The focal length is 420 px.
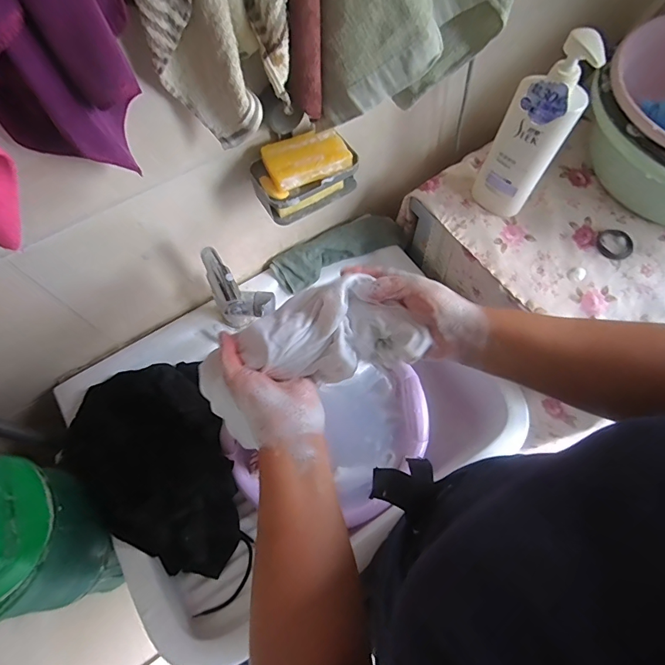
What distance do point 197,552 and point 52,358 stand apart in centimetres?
38.2

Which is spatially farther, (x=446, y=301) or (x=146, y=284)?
(x=146, y=284)

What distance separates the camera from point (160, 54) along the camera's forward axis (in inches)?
14.89

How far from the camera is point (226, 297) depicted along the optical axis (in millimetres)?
498

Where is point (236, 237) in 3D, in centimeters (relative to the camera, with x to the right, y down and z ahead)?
(-15.7, -15.6, 68.5)

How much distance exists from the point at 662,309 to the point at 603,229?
15.6 cm

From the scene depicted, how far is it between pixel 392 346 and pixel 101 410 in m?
0.49

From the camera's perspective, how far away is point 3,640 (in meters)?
0.58

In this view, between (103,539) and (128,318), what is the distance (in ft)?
1.09

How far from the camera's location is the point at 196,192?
571 mm

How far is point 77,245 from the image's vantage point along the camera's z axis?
21.09 inches

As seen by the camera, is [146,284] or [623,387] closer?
[623,387]

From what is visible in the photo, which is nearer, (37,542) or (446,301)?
(446,301)

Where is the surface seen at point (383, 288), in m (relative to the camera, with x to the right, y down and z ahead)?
(0.047, -0.040, 0.381)

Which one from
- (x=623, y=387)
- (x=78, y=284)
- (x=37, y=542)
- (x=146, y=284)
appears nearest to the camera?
(x=623, y=387)

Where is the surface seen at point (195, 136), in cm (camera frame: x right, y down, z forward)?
(-16.4, -23.5, 50.0)

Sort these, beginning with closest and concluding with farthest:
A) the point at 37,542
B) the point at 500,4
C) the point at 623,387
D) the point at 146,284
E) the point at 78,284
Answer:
the point at 623,387
the point at 500,4
the point at 37,542
the point at 78,284
the point at 146,284

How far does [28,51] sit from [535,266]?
2.157ft

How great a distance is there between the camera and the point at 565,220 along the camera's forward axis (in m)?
0.70

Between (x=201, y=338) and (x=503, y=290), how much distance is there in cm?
51.2

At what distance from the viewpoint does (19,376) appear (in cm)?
65.5

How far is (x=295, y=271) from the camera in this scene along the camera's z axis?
0.78 meters

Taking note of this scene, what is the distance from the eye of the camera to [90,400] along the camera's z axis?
0.66 metres
